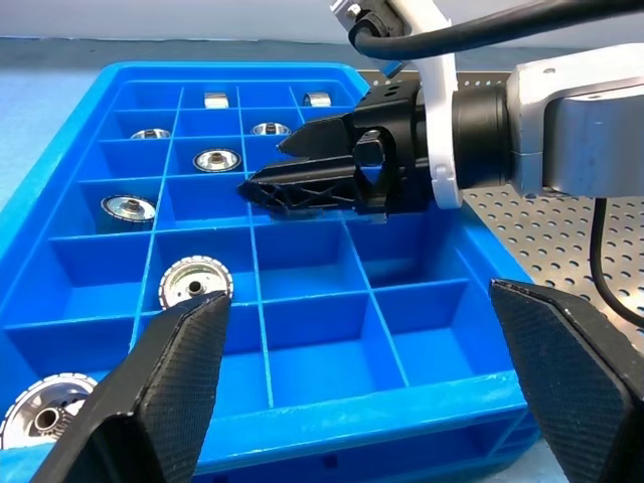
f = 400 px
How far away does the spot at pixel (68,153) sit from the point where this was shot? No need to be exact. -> 24 centimeters from the camera.
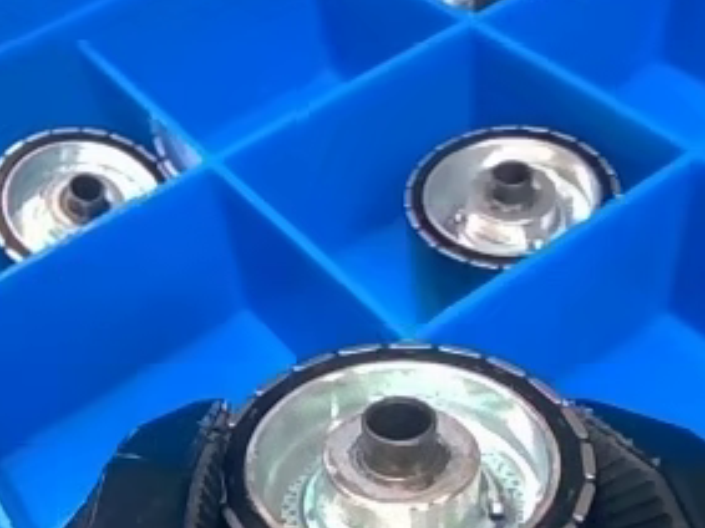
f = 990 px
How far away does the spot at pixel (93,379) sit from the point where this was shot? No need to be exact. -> 17 centimeters from the camera.
